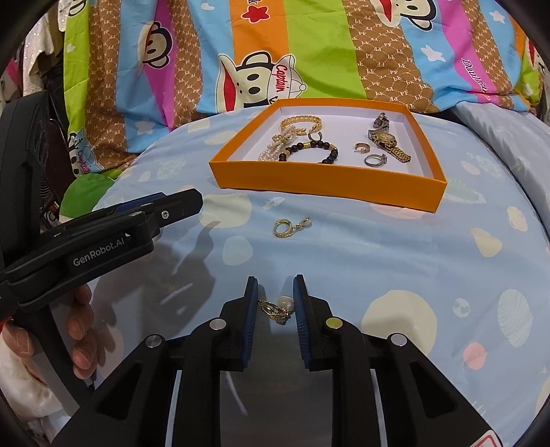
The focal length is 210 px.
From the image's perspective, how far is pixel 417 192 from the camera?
5.31 inches

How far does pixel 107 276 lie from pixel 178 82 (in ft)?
1.91

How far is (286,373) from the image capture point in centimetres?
9.6

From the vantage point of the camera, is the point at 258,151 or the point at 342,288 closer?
the point at 342,288

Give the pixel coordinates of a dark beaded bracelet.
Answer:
(311, 151)

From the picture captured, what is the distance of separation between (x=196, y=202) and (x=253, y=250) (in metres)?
0.06

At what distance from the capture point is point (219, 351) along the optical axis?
0.06 meters

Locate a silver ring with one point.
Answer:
[375, 160]

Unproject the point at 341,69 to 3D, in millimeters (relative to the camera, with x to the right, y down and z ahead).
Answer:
(141, -347, 345)

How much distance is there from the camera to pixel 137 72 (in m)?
0.38

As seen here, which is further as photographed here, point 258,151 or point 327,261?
point 258,151

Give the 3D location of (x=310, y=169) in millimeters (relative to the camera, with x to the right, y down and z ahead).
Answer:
(26, -47, 158)

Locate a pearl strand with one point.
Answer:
(272, 151)

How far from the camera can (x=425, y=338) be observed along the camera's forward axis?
88 mm

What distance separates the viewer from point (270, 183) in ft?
0.60

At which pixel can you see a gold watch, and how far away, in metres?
(388, 143), 0.201 metres

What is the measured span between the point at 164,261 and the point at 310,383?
147 mm

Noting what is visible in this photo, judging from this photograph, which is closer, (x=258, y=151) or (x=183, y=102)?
(x=258, y=151)

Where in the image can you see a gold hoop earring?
(292,227)

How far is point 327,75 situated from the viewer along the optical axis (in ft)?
1.17

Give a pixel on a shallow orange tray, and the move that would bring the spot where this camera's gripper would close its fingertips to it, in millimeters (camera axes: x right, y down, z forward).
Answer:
(327,179), offset (39, -77, 30)

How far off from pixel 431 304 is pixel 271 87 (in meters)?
0.47

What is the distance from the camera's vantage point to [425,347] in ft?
0.28
